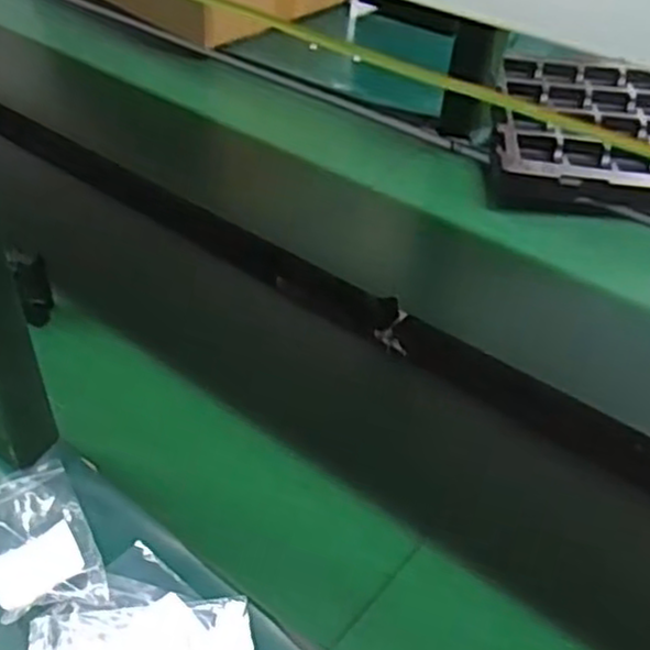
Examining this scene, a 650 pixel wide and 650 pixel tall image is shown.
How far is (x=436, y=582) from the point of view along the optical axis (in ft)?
1.849

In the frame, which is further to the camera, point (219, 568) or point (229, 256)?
point (229, 256)

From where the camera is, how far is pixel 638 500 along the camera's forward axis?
2.222 feet

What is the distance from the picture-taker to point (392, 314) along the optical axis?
781mm

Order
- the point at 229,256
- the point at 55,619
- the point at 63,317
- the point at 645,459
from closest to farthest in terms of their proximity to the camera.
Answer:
the point at 55,619 → the point at 645,459 → the point at 63,317 → the point at 229,256

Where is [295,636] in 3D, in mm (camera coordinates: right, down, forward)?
(-19, 215, 507)

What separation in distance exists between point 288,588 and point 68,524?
0.570ft

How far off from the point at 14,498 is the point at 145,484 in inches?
4.09

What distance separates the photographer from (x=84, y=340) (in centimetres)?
73.7

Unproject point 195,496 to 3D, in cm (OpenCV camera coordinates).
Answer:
(-10.3, 13.7, 59.3)

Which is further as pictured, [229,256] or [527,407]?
[229,256]

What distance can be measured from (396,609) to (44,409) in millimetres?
306

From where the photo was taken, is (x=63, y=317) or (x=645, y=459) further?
(x=63, y=317)

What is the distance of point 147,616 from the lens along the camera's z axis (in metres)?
0.500

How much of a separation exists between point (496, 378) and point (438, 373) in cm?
5.2

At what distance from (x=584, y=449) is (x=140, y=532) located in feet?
1.291

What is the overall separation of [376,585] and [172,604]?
151 mm

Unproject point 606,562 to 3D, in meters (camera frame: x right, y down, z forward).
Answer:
(0.238, 0.206, 0.672)

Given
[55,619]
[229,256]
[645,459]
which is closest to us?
[55,619]

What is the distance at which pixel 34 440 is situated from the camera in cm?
57.4

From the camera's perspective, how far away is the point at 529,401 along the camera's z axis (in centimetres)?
72.7

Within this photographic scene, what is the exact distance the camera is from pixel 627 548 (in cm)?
66.9

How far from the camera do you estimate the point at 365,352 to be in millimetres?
762
